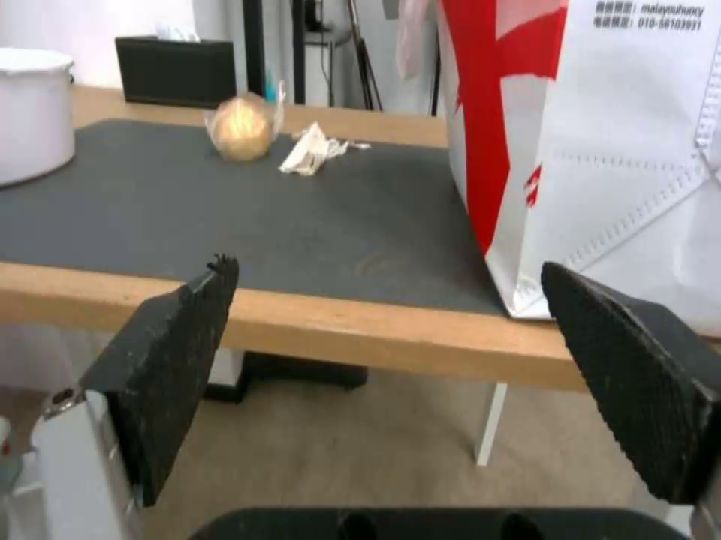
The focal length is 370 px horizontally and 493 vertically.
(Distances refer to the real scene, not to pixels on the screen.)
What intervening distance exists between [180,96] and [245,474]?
77.0cm

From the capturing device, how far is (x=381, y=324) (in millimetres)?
285

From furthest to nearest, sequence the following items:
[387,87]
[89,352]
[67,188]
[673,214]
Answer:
[387,87] > [89,352] > [67,188] > [673,214]

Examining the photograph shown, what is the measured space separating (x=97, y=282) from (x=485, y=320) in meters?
0.316

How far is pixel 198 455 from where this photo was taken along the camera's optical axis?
1.083m

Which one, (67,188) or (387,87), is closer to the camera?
(67,188)

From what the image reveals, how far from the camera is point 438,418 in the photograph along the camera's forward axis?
1.227m

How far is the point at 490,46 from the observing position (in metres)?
0.272

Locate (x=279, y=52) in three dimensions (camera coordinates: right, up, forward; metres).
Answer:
(-0.329, 0.636, 1.439)

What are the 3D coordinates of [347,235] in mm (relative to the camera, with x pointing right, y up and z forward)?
(-16, 25, 378)

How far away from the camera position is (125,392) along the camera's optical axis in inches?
2.73

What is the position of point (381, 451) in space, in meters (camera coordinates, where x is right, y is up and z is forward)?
(0.054, -0.422, 1.124)

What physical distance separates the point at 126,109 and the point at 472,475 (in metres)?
1.131

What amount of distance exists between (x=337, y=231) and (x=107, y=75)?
0.858 metres

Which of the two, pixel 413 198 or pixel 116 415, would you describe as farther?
pixel 413 198

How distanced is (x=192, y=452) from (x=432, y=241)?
1.018 m

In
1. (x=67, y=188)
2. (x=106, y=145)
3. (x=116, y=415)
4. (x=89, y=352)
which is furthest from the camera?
(x=89, y=352)

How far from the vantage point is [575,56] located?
23.4cm

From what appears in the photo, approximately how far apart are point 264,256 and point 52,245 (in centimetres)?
19.1

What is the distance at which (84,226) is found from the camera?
358mm

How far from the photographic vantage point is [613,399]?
0.092 m

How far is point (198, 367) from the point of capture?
0.316 feet

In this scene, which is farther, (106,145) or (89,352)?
(89,352)
